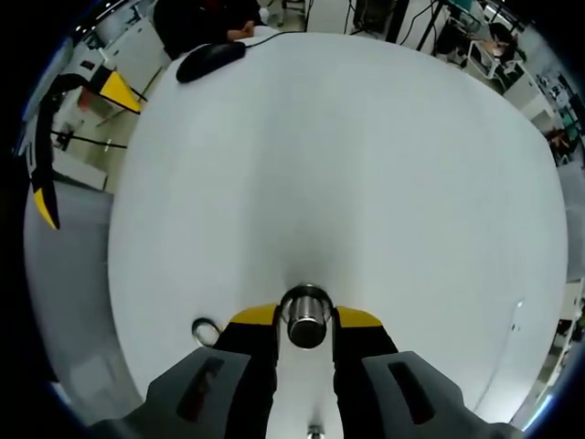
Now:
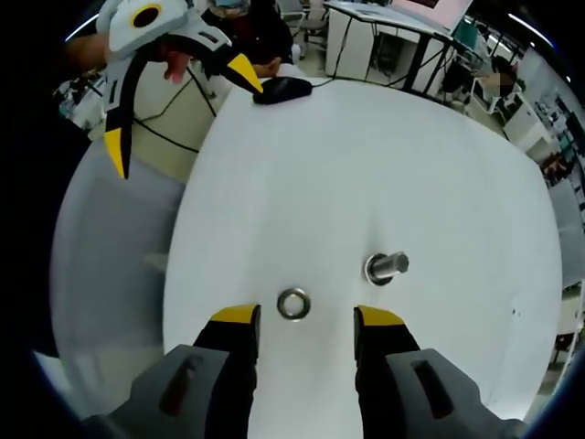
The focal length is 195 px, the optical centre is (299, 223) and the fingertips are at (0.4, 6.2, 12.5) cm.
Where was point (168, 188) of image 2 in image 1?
[100, 203]
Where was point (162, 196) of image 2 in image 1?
[95, 211]
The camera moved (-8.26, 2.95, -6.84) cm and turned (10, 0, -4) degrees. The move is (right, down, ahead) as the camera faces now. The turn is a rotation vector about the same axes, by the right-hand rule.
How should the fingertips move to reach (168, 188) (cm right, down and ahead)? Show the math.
In image 1: (100, 203)
Lens distortion: too large to triangulate
Depth by eye ≈ 23.3 cm
Right of the camera ≈ -19.0 cm
Down from the camera ≈ -5.1 cm
Offset = (right, down, depth) − fingertips = (-19.0, -5.1, 23.3) − (0.4, 6.2, 12.5) = (-19.4, -11.3, 10.8) cm
Is that point where the fingertips would close? no
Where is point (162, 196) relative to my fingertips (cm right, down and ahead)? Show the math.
In image 1: (95, 211)
Lens distortion: too large to triangulate
Depth by eye ≈ 22.5 cm
Right of the camera ≈ -19.5 cm
Down from the camera ≈ -3.9 cm
Offset = (right, down, depth) − fingertips = (-19.5, -3.9, 22.5) − (0.4, 6.2, 12.5) = (-19.9, -10.1, 10.0) cm
Is that point where the fingertips would close? no
